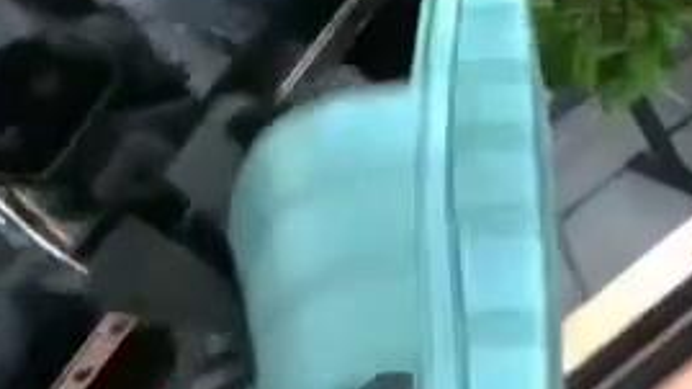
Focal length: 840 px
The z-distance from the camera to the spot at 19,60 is nine inches.
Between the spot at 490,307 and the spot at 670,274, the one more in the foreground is the spot at 490,307.
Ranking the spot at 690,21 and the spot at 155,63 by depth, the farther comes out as the spot at 690,21.
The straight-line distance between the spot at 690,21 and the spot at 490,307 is seventeen inches.
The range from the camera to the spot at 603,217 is one hundred sixteen inches.
